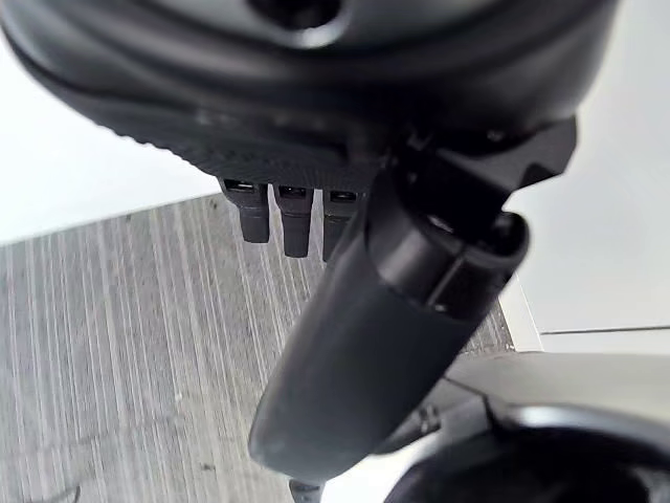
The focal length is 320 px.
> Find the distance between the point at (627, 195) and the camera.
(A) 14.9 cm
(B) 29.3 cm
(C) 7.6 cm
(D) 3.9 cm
B
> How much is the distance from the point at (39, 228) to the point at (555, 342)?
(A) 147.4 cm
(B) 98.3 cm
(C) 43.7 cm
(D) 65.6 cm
B
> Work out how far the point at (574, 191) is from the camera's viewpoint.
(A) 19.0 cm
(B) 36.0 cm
B
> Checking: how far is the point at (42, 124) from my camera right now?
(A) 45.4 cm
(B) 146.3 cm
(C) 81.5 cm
A
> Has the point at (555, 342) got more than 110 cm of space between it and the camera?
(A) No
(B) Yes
A
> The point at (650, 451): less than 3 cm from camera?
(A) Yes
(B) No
B
